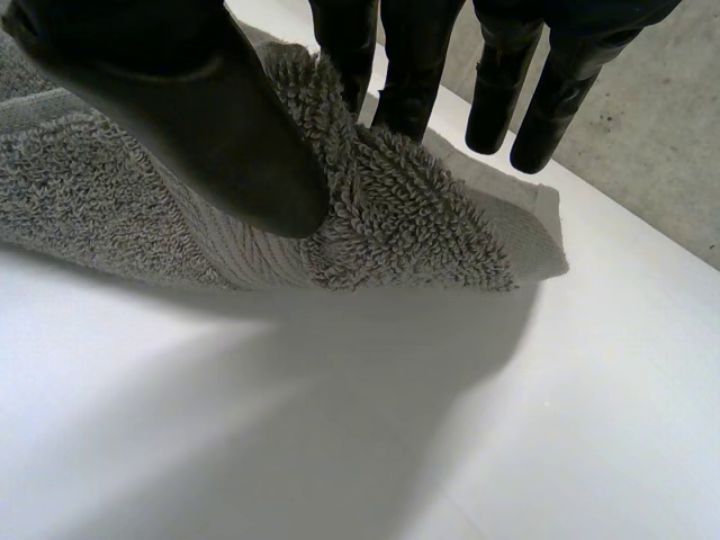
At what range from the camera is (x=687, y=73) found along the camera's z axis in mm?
497

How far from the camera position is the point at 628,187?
0.56 m

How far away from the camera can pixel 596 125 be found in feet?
1.86

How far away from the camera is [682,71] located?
0.50 meters

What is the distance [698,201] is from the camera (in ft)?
1.70

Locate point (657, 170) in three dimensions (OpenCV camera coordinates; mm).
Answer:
(368, -117, 536)

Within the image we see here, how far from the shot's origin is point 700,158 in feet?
1.67

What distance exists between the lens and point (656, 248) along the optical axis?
49.2 centimetres

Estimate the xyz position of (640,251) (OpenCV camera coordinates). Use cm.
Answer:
(30.1, -1.6, 46.5)

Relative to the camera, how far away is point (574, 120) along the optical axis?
1.908 feet

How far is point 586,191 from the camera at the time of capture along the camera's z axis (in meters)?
0.56

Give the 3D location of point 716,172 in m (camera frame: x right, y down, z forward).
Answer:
(0.411, -0.107, 0.502)
